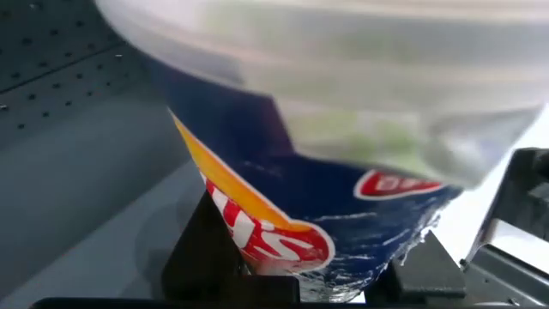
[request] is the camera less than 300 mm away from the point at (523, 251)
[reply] No.
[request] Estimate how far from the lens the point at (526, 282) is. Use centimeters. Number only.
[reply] 36.7
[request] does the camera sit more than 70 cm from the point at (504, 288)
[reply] No.
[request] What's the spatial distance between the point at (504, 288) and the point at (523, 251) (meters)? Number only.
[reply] 0.056
